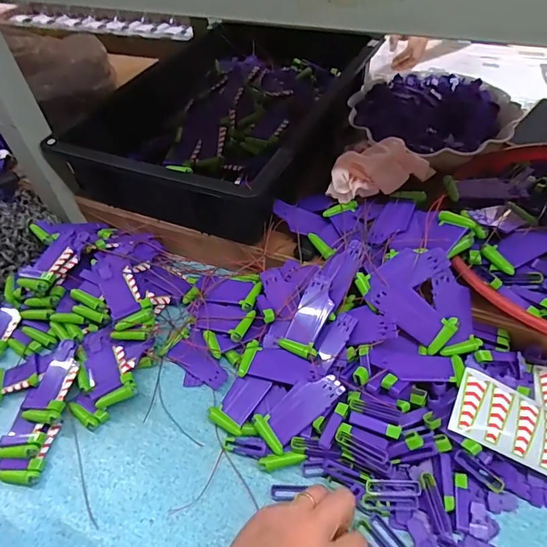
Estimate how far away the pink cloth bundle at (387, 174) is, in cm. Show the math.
Edges: (325, 193), (428, 161)
Real size ≈ 12.6 cm
Size in pixels = √((428 − 325)² + (193 − 161)²) = 108 px
Focal length ≈ 430 px
Distance = focal length × real size / size in pixels = 430 × 12.6 / 108 = 50.2 cm
